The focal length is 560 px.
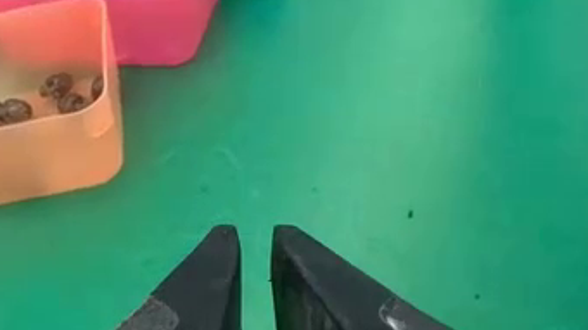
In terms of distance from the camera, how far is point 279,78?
0.40m

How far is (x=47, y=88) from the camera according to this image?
383 millimetres

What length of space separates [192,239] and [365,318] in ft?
0.81

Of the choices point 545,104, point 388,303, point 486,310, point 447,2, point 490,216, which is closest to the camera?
point 388,303

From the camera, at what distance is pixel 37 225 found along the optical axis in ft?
1.04

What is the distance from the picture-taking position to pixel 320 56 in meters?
0.41

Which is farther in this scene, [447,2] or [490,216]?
[447,2]

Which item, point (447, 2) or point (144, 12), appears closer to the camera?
point (144, 12)

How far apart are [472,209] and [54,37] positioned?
29.3cm

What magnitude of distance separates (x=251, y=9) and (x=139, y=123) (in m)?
0.15

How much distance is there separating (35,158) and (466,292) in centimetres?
24.0

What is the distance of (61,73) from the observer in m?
0.39

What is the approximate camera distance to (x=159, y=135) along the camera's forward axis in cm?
36.6

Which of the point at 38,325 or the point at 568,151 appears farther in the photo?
the point at 568,151

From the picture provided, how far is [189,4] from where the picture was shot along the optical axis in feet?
1.27

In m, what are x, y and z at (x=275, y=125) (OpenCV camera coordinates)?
(-0.013, -0.026, 0.367)

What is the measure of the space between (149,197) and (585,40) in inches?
12.14

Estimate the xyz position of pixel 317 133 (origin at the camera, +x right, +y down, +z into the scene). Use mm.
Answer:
(13, -20, 359)

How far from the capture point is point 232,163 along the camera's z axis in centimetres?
34.6

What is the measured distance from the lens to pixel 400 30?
0.43 meters

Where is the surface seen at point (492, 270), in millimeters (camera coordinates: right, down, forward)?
(93, 51, 289)

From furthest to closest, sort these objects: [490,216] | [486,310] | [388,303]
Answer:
[490,216]
[486,310]
[388,303]

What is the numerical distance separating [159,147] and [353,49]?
161 mm
